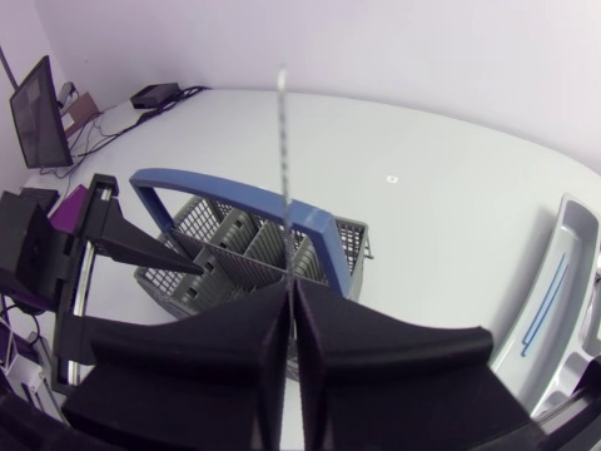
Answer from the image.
What's the depth of the spot at pixel (x=85, y=222) in this frame? Measure in cm. Roughly is fine.
Answer: 16 cm.
What's the camera depth reading for the spot at pixel (x=505, y=228)? Measure in cm. Roughly is fine.
Answer: 36 cm.
Tell me the distance from the viewpoint to the spot at pixel (x=408, y=77). Measure in cm. Roughly is fine.
Answer: 57 cm.
What's the length of the vector from the spot at pixel (x=215, y=36) to the spot at pixel (x=408, y=77)? Measure in cm. Roughly is fine.
Answer: 61 cm.
closer one? the spot at pixel (x=272, y=107) / the spot at pixel (x=435, y=50)
Answer: The spot at pixel (x=435, y=50).
